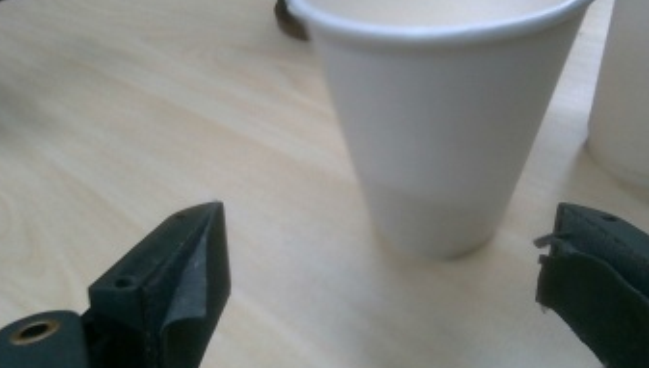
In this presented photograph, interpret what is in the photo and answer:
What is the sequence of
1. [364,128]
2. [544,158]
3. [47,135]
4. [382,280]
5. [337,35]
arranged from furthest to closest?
[47,135], [544,158], [382,280], [364,128], [337,35]

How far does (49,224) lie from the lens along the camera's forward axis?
237 mm

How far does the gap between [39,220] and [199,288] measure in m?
0.213

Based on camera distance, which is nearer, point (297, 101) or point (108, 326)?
point (108, 326)

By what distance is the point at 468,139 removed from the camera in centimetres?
12.6

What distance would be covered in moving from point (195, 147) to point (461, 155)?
181mm

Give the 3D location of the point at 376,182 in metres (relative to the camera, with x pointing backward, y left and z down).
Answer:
(-0.158, -0.020, -0.001)

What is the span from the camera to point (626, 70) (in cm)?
16.0

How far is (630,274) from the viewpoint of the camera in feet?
0.228

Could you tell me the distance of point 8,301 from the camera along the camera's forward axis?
0.203m

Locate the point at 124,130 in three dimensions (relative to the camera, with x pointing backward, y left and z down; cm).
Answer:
(-29.0, 13.5, -3.6)

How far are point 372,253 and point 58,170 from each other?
0.691ft

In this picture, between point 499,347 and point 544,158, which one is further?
point 544,158

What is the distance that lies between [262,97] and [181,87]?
0.070 meters

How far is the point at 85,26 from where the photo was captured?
0.432 metres

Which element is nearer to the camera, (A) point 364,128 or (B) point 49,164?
(A) point 364,128

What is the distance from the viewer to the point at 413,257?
0.591 feet

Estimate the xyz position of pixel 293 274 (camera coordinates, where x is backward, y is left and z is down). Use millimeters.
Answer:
(-185, 13, 40)

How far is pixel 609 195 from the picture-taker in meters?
0.184

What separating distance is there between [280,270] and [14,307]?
12.7 centimetres

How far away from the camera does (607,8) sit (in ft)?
0.982

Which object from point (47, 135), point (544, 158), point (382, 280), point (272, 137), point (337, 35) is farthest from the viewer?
point (47, 135)

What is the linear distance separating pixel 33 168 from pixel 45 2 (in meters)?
0.322
